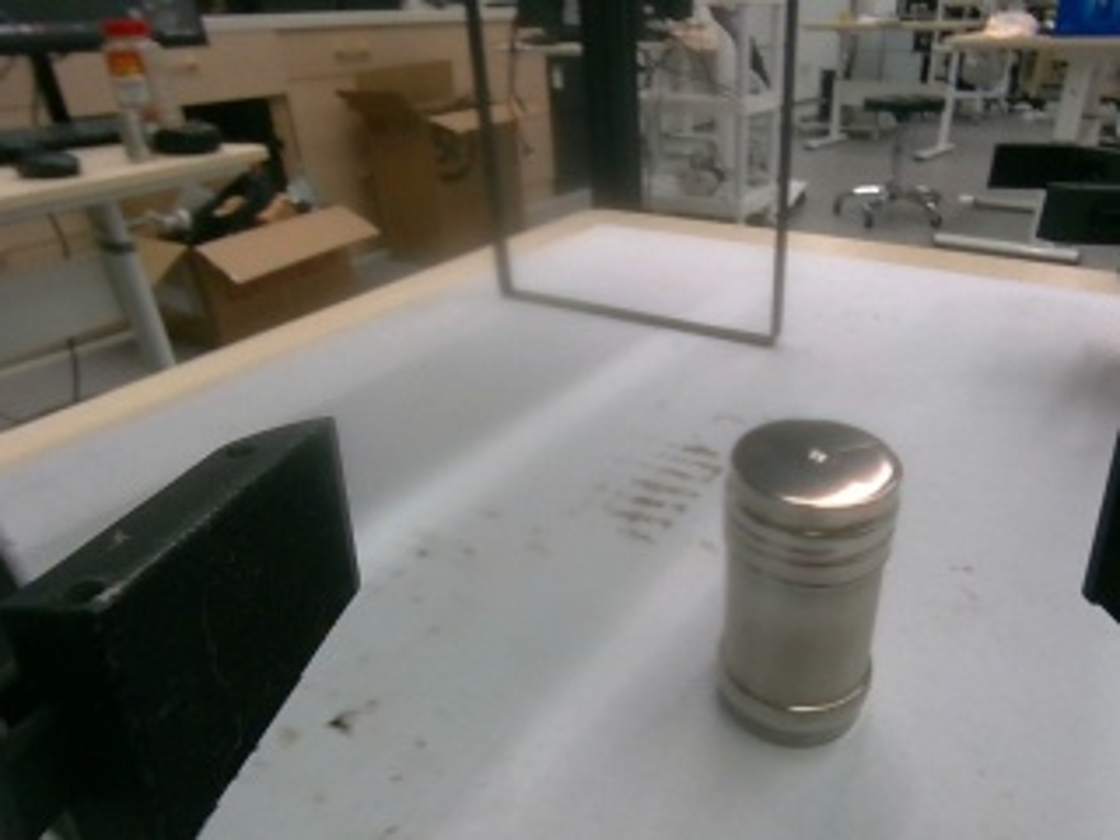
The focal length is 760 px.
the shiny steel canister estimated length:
8.6 cm
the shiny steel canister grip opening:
3.4 cm
